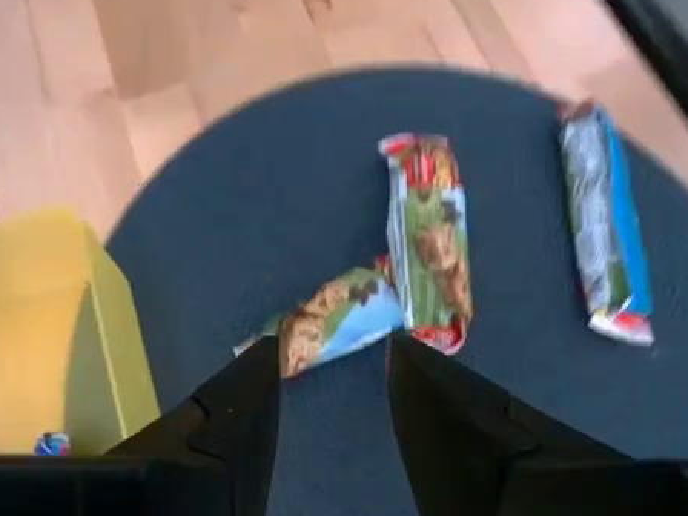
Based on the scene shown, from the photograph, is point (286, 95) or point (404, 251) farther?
point (286, 95)

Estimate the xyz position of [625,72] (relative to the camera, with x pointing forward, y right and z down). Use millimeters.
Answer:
(335, 177, -117)

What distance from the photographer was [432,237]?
0.844 feet

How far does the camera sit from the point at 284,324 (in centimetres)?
25.4

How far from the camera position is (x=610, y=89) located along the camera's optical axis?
330 mm

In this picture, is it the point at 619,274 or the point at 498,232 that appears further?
the point at 498,232

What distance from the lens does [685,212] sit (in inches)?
11.82

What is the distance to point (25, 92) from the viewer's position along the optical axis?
1.073 ft

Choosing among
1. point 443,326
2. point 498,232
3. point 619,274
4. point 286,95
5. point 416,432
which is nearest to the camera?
point 416,432

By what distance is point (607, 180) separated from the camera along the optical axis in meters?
0.28

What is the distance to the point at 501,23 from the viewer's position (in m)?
0.35

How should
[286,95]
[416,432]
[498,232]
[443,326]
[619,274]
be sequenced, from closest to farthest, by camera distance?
[416,432]
[443,326]
[619,274]
[498,232]
[286,95]

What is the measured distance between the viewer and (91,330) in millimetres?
274

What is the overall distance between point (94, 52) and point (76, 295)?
0.587 ft

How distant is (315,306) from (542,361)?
0.12 meters

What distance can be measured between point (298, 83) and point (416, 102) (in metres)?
0.08

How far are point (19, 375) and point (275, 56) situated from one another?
258 millimetres

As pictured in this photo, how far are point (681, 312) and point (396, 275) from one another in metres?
0.15

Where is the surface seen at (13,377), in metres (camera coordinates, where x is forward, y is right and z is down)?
(0.264, -0.190, 0.068)

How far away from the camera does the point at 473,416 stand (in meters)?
0.08

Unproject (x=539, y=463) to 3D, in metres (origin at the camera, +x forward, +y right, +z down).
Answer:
(0.061, 0.023, 0.024)

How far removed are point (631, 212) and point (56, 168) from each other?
0.34 metres
